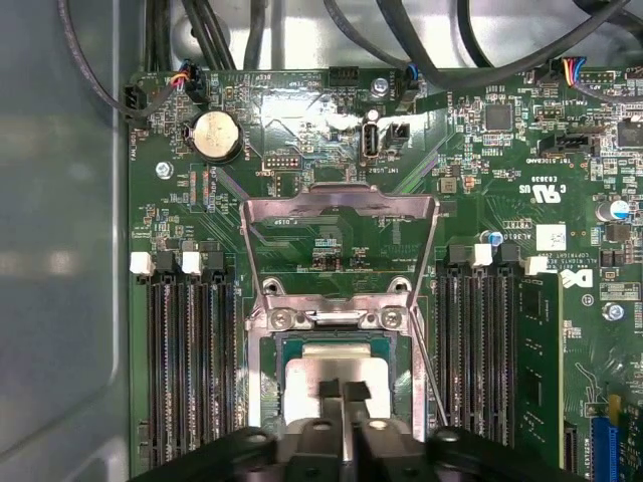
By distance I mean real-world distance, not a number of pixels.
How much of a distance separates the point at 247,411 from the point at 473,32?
196mm

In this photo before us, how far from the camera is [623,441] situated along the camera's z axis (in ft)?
0.522

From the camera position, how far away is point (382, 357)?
16.8cm

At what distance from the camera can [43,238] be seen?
0.126 meters

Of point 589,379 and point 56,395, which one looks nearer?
point 56,395

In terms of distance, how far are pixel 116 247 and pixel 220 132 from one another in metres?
0.066

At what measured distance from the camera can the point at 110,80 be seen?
165mm

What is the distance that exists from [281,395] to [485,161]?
135 mm

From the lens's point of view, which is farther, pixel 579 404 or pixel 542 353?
pixel 579 404

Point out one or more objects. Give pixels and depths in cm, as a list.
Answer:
- socket (269, 382): 17.2 cm

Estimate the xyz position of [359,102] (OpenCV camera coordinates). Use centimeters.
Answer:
(1.7, -6.3, 17.5)

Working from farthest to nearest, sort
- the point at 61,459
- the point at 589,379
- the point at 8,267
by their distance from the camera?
the point at 589,379 → the point at 61,459 → the point at 8,267

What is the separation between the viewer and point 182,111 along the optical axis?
0.574 feet

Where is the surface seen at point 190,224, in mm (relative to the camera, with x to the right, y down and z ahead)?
(-58, -9, 175)

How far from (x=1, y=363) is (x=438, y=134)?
0.575ft

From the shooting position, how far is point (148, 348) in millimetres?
170

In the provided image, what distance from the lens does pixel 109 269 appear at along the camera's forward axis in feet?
0.537

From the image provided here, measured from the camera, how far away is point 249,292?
174mm
